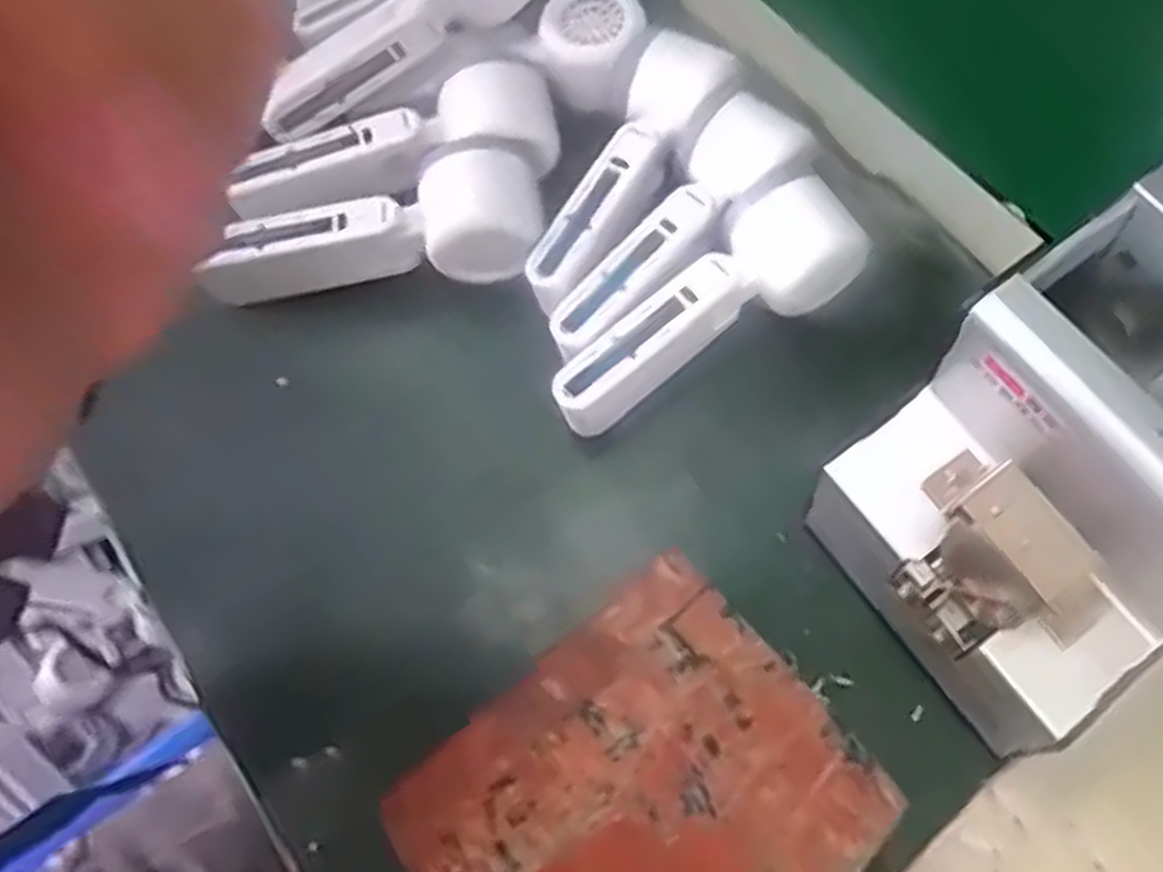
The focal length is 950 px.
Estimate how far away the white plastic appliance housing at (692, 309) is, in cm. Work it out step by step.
Edges: (574, 433), (844, 209)
Real size ≈ 16.8 cm
Size in pixels = sqrt((844 - 574)^2 + (433 - 209)^2) = 351 px
Depth = focal length * real size / size in pixels = 950 * 16.8 / 351 = 45.5 cm
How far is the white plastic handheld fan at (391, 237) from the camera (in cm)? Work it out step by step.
Edges: (202, 263), (541, 230)
Real size ≈ 16.7 cm
Size in pixels = sqrt((541 - 202)^2 + (263 - 230)^2) = 341 px
Depth = focal length * real size / size in pixels = 950 * 16.7 / 341 = 46.5 cm
